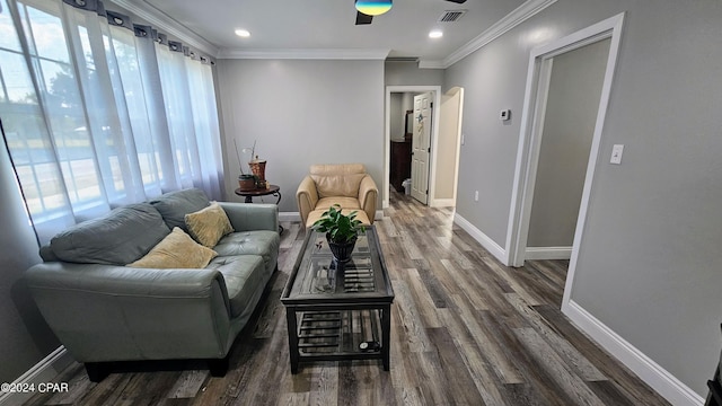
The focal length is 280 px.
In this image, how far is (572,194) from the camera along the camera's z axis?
9.45 feet

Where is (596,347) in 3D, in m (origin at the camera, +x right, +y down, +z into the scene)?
(1.55, 0.96, 1.84)

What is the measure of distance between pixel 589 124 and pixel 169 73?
4.16m

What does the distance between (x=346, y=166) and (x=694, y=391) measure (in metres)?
3.59

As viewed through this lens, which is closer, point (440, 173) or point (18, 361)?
point (18, 361)

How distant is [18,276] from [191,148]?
1.91 meters

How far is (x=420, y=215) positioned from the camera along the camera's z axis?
468 centimetres

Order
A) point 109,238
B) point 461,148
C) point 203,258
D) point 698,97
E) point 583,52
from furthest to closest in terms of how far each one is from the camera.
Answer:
point 461,148 > point 583,52 > point 203,258 > point 109,238 > point 698,97

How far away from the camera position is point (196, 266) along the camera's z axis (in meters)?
1.91

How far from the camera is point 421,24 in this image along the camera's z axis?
2.85m

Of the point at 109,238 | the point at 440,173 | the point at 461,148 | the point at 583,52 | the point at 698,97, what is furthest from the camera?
the point at 440,173

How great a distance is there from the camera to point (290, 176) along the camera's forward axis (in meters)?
4.31

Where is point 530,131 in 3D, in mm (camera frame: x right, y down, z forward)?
(1556, -656, 2553)

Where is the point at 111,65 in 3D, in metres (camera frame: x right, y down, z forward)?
(-1.87, -1.02, 2.08)

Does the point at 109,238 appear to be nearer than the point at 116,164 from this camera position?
Yes

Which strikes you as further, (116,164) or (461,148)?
(461,148)

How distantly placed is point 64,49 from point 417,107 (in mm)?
4755

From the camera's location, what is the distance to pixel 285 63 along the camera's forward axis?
3.95 metres

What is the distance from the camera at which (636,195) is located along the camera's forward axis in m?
1.61

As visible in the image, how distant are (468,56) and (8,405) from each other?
4943mm

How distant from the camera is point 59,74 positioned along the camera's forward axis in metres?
1.71

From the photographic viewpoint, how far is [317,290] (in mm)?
1596

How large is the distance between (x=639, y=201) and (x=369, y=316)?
1.84 m
